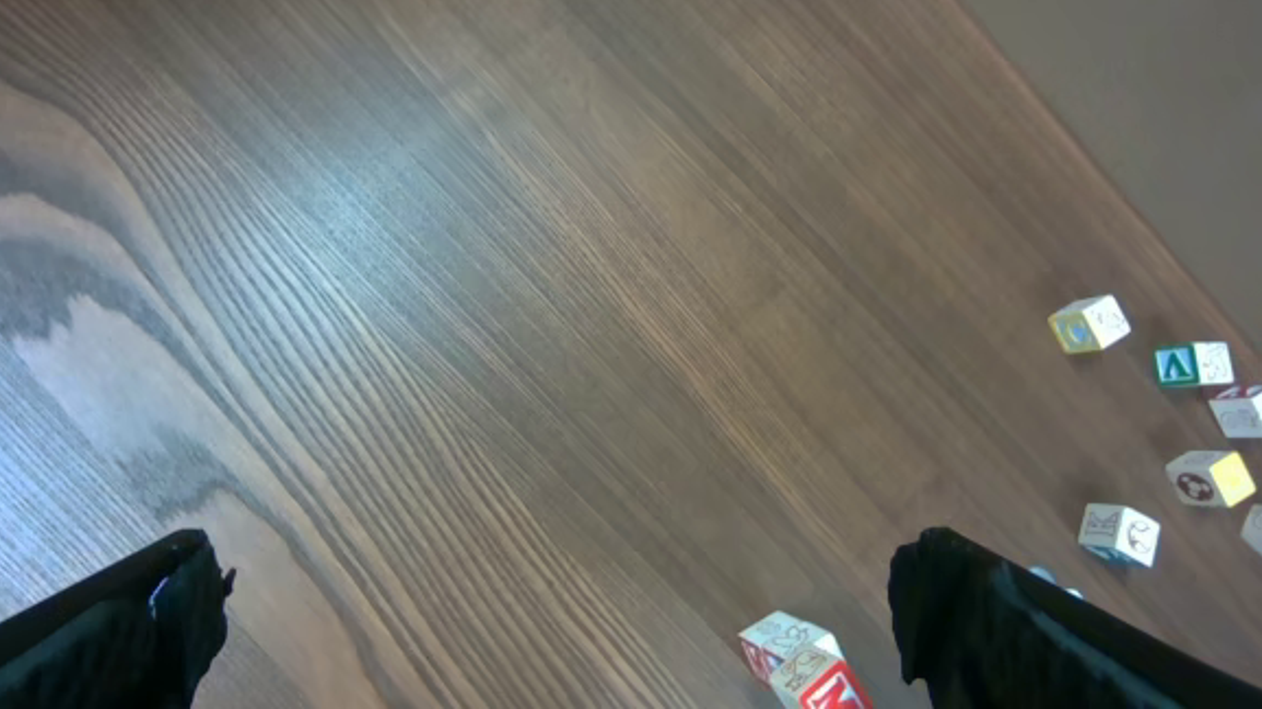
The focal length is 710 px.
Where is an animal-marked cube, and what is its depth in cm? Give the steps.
Location: (1210, 478)
Edges: (1210, 451), (1210, 506)
Apparent size = 506 − 451 = 55 px
Physical size ≈ 3.9 cm
Distance = focal length × physical size / apparent size = 710 × 3.9 / 55 = 50.3 cm
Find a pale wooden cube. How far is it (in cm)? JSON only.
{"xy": [1234, 403], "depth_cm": 51.6}
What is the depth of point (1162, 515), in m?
0.504
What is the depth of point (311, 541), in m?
0.383
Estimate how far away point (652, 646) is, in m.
0.411
